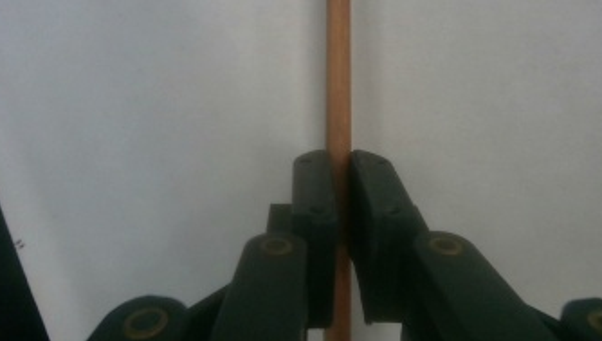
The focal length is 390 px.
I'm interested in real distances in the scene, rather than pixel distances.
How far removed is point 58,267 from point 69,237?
0.034 ft

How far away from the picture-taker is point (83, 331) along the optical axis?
0.418ft

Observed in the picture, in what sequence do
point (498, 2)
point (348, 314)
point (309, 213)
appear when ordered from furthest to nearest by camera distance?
1. point (498, 2)
2. point (348, 314)
3. point (309, 213)

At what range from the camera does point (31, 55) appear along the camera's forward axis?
12.7cm

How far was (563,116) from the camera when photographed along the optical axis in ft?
0.386

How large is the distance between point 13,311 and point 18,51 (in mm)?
85

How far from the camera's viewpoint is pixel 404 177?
12.1cm

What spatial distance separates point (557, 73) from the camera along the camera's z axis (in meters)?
0.118

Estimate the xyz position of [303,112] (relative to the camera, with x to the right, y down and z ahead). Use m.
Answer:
(0.001, -0.018, 0.122)

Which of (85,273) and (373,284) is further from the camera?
(85,273)

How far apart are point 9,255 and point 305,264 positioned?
11.7 centimetres

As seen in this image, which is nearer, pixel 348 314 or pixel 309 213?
pixel 309 213

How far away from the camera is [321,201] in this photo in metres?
0.076

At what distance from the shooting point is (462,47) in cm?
11.9

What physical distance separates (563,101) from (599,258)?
0.049 meters

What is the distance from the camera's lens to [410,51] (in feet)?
0.394

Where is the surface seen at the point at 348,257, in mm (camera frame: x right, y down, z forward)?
(11, 20, 92)

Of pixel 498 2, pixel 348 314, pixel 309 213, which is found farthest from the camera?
pixel 498 2

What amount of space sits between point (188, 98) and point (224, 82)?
0.013 meters

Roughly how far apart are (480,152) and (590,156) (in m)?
0.033

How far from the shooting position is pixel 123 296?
12.6cm

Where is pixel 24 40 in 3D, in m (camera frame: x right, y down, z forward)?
(-0.091, -0.043, 0.127)
